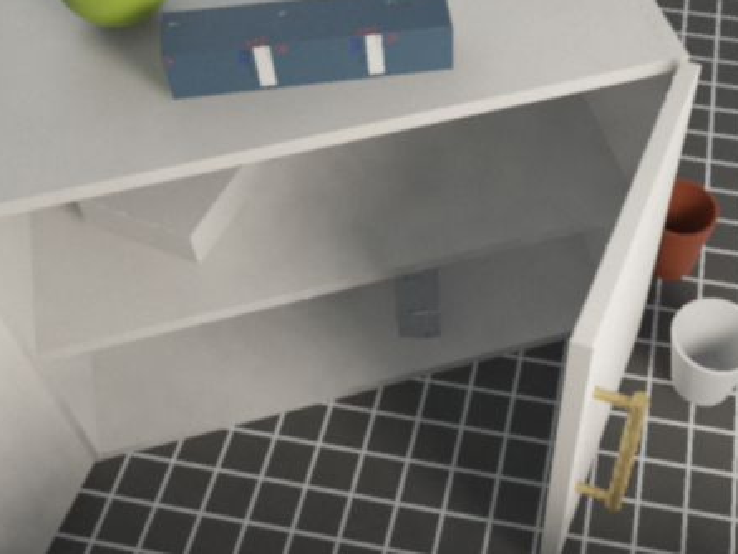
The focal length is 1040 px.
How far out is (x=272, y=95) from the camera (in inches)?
27.47

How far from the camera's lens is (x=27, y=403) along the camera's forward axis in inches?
31.71

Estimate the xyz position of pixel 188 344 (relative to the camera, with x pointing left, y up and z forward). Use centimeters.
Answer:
(16.5, -6.1, 98.2)

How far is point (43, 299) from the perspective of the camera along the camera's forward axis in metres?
0.820

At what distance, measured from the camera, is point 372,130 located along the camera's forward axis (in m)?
0.681

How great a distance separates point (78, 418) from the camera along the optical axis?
0.881m

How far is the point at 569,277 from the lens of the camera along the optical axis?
3.246ft

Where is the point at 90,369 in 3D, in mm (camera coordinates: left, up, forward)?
(249, -82, 969)

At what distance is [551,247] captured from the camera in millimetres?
1012

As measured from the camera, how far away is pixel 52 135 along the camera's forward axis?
69.1 centimetres

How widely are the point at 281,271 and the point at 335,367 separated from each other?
0.166 metres
